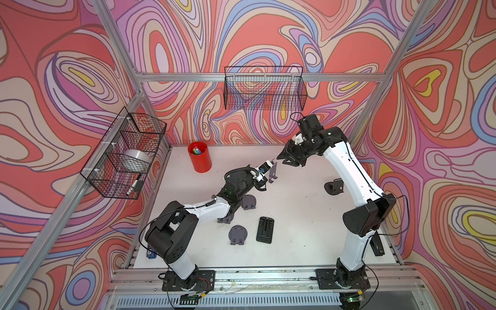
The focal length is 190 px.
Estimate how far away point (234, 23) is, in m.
0.78
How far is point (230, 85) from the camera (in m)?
0.97
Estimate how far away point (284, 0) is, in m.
0.73
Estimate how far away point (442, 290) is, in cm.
66.9
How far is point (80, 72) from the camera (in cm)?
62.4
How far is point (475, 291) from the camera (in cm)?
56.5
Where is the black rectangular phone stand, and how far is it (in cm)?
(264, 232), 85.3 cm
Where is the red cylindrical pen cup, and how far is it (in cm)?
(199, 152), 104.8 cm
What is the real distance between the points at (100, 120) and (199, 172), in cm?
51.5
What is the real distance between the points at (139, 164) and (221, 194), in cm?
33.9
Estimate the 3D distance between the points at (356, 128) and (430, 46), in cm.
49.7
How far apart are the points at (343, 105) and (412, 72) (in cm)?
31.8
